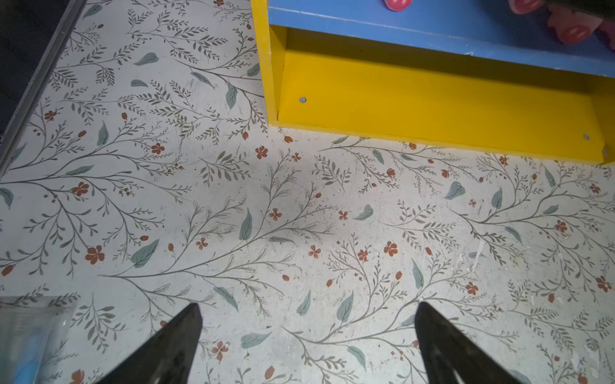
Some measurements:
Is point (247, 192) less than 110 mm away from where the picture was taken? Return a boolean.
False
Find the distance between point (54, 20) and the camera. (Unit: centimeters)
31.1 cm.
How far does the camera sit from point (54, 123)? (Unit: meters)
0.267 m.
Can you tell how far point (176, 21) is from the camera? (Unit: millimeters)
325 mm.
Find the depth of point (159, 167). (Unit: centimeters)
26.3 cm.
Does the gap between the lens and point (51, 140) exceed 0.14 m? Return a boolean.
True
